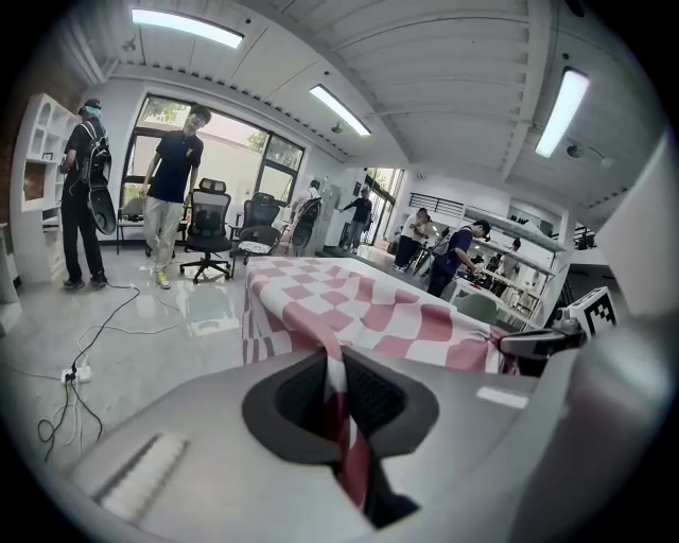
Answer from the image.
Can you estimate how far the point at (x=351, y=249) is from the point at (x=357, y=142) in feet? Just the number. 9.0
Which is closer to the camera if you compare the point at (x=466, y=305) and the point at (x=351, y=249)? point at (x=466, y=305)
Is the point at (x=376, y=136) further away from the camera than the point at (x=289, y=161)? No.
